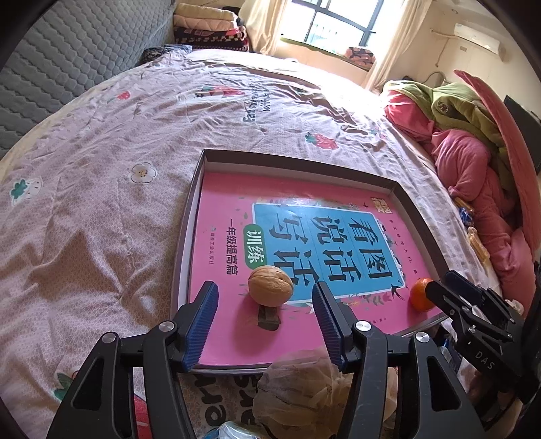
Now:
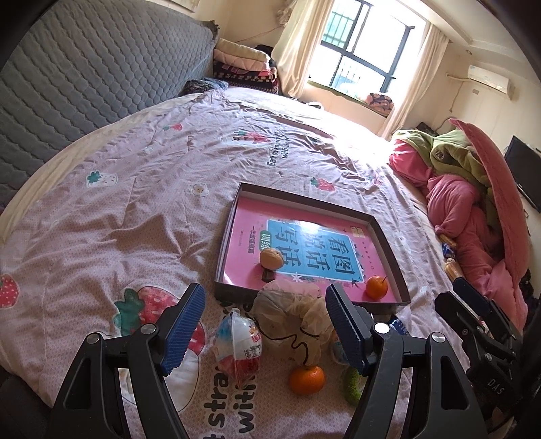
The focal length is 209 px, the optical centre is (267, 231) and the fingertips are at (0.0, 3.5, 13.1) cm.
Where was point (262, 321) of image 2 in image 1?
[274, 425]
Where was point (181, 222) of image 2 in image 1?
[114, 235]
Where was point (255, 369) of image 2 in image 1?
out of view
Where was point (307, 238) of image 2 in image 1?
[319, 227]
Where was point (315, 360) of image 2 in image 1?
out of view
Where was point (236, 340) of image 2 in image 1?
out of view
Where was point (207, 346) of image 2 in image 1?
out of view
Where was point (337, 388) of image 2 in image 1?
out of view
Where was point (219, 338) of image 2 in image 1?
out of view
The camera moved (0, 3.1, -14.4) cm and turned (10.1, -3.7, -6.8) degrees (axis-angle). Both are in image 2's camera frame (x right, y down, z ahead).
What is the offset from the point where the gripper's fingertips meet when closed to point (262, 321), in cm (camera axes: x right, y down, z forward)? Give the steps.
Same point in image 1: (274, 425)
Lens distortion: too large to triangulate
Depth ≈ 20.5 cm
Right of the camera ≈ -0.5 cm
Down from the camera ≈ 9.5 cm
From the fingertips = (right, down, depth) - fingertips = (-0.5, 9.5, 20.5) - (0.0, 3.5, 13.1) = (-0.5, 6.0, 7.4) cm
Between the fingers? no
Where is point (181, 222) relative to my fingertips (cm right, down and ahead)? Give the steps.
Same point in image 1: (114, 235)
Lens distortion: too large to triangulate
Depth ≈ 31.5 cm
Right of the camera ≈ -13.8 cm
Down from the camera ≈ -1.4 cm
From the fingertips = (right, down, depth) - fingertips = (-13.8, -1.4, 31.5) - (0.0, 3.5, 13.1) = (-13.8, -4.9, 18.4) cm
Between the fingers? no
